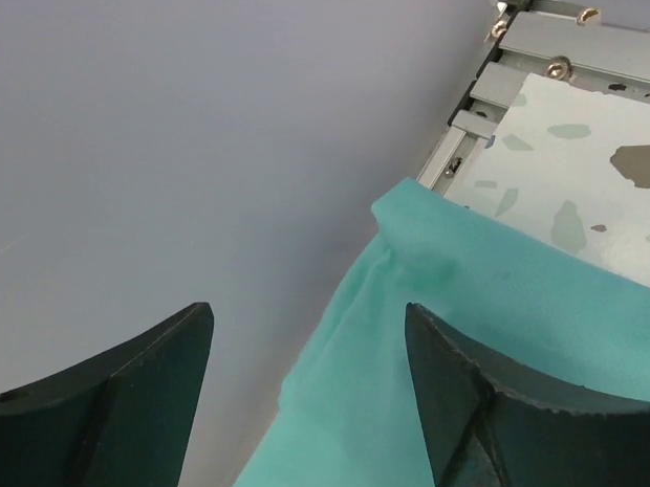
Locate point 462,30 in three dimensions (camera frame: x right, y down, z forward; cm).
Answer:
(7.1, -11.0, 20.8)

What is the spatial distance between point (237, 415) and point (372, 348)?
0.12 meters

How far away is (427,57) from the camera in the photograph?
203mm

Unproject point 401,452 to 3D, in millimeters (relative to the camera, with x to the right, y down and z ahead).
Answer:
(33, 91, 175)

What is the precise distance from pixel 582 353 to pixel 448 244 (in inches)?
2.45

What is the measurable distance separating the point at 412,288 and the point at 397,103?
94 mm

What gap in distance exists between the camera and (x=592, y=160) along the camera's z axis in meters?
0.17

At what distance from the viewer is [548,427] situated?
5.4 cm

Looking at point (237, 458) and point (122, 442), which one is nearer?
point (122, 442)

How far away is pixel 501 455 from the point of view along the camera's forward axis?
0.226 ft

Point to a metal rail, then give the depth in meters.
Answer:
(575, 42), 0.182 meters

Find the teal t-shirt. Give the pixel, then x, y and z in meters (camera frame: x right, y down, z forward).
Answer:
(491,335), at (0.066, 0.036, 0.160)

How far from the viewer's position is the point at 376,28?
0.18 metres

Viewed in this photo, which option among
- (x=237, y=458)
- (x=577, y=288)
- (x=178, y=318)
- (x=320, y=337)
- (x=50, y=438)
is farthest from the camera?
(x=237, y=458)

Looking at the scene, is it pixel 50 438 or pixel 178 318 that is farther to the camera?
pixel 178 318

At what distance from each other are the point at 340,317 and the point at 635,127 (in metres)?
0.15

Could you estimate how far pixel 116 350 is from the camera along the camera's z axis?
9.9 centimetres

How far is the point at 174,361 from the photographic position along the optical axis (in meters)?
0.11

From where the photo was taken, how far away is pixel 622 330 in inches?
5.48
